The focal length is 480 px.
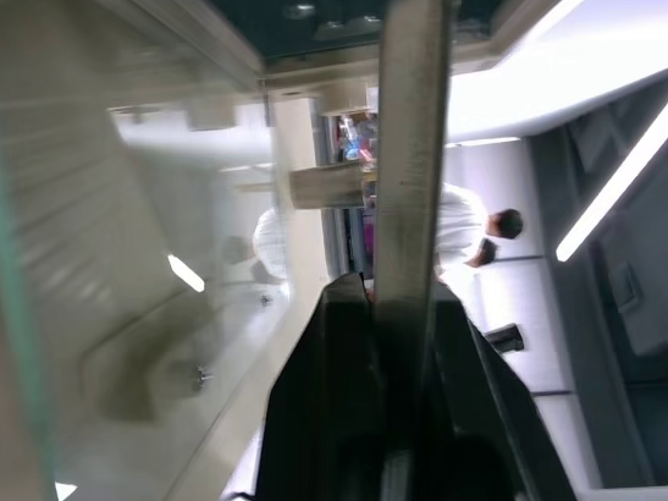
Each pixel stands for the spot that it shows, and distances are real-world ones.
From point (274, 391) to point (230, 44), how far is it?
218mm

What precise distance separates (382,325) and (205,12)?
189mm

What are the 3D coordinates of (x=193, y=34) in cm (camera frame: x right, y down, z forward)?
(-5.9, -9.1, 20.5)

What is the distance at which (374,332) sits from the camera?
0.068 m

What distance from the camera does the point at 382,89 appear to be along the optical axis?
6.3 cm

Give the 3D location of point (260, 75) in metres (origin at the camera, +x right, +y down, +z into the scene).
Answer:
(-0.043, -0.103, 0.284)

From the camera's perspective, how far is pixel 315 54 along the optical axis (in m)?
0.286

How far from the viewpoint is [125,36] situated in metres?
0.158

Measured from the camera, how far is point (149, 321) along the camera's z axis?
0.519ft

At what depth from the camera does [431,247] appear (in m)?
0.060

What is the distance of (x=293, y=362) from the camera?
0.223ft

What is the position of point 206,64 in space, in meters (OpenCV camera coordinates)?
(-0.057, -0.084, 0.218)

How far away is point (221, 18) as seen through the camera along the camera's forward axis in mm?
221

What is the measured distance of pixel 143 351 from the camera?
15.4cm
